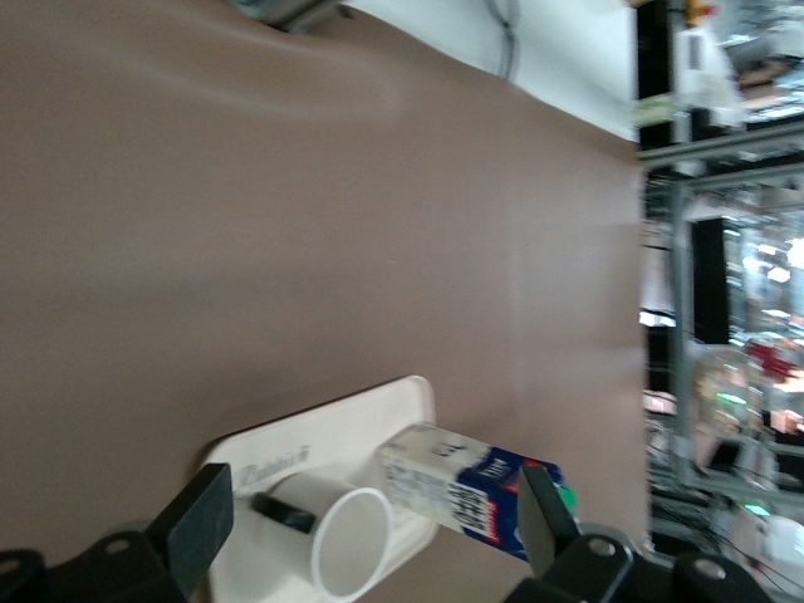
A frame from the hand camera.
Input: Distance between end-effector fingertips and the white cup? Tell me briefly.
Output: The straight-line distance between the gripper tips and the white cup is 33.2 cm.
